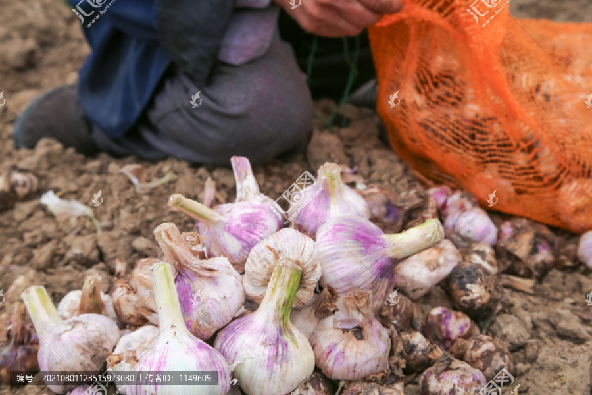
Estimate how far from the lens the garlic stem at 281,293 is.
Answer: 17.6 in
Estimate the real-world distance between the garlic bulb at 368,254 and the garlic stem at 281,293.
Answer: 3.0 in
The spot at pixel 195,270 vs the spot at pixel 103,259: is the first one farther from the camera? (yes/no)
Answer: no
What depth would a depth sensor at the camera report for the garlic bulb at 368,254?
Answer: 18.8 in
What's the camera's distance to the spot at pixel 152,121?
Answer: 27.0 in
Depth estimate for the spot at pixel 375,0, please.
Answer: 22.1 in
